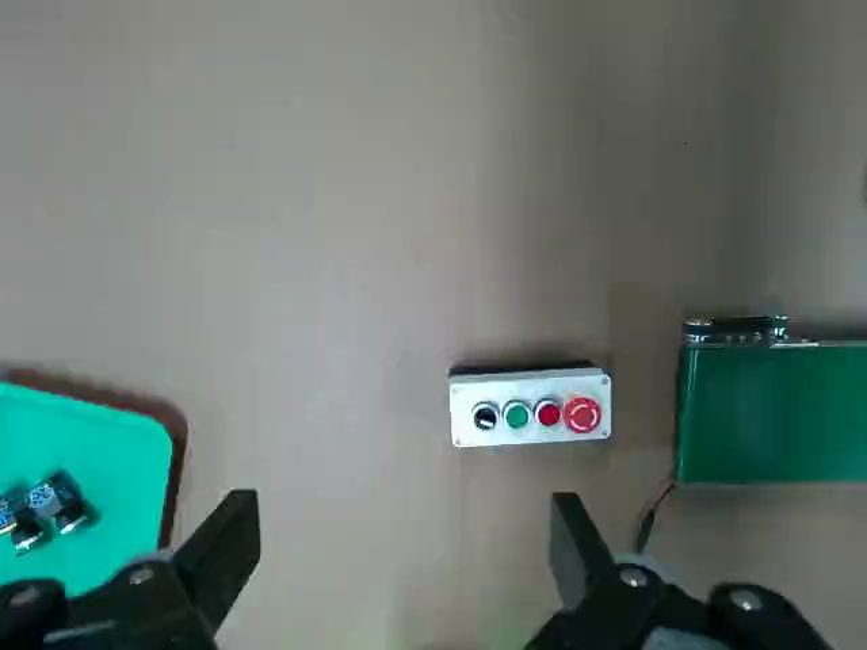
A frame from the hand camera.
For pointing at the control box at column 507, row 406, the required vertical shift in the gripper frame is down.
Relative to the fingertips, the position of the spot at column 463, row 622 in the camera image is lower.
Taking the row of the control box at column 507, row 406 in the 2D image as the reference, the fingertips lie below it.
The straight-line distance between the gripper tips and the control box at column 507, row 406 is 0.403 m.
